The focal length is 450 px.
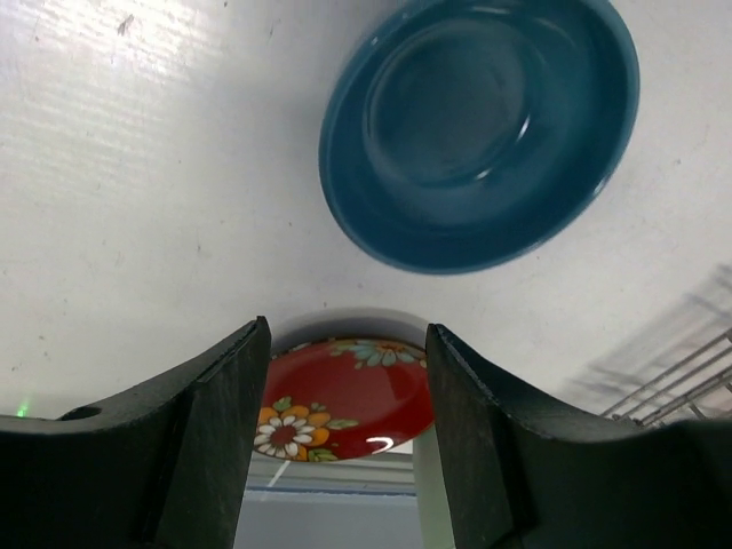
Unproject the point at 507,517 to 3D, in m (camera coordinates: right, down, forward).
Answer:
(0.021, 0.036, 0.066)

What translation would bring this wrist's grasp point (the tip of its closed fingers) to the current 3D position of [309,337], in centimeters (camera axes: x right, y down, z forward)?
(-2.9, 2.1, 13.5)

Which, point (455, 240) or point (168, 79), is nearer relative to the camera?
point (168, 79)

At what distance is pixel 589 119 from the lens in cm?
17.5

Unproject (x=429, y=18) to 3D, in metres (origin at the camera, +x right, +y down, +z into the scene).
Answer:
(0.023, -0.090, 0.155)

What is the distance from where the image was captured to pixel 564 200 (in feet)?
0.628

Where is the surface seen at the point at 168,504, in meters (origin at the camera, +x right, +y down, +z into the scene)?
(-0.033, 0.039, 0.076)

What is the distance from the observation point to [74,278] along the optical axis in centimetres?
22.6

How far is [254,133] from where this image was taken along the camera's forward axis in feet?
0.617

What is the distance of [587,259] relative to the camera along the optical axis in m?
0.272

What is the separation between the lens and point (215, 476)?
0.324 ft

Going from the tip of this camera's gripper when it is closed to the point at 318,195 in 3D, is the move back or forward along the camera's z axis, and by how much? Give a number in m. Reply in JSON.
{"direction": "forward", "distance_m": 0.064}

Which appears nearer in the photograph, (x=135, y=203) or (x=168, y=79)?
(x=168, y=79)

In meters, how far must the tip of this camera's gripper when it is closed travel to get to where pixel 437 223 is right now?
0.084

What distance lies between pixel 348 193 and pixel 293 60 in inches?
2.16

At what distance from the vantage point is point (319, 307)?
0.266 meters

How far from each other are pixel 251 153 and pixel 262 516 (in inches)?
16.13

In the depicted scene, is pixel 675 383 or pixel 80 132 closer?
pixel 80 132

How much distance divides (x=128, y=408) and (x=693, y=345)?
41.8cm

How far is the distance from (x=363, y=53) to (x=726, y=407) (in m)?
0.491

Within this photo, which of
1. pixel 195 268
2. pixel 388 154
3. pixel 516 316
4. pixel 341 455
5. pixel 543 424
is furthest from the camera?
pixel 341 455

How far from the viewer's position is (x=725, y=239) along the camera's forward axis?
27.8 cm

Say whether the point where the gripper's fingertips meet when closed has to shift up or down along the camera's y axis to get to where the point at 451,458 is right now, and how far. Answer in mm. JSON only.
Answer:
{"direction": "down", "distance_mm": 26}

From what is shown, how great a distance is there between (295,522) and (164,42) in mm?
483

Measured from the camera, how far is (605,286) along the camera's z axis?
292 mm

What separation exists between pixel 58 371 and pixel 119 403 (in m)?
0.242

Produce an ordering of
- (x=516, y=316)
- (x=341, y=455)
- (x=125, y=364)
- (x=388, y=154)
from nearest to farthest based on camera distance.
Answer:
(x=388, y=154) < (x=125, y=364) < (x=516, y=316) < (x=341, y=455)
